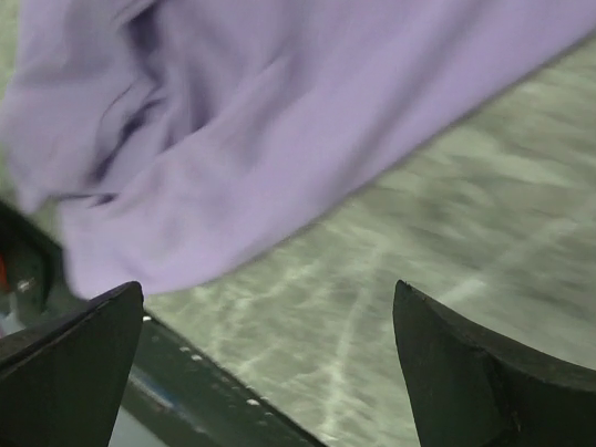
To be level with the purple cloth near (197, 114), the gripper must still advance 12.5 cm.
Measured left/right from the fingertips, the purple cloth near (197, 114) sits 4.2 cm left.
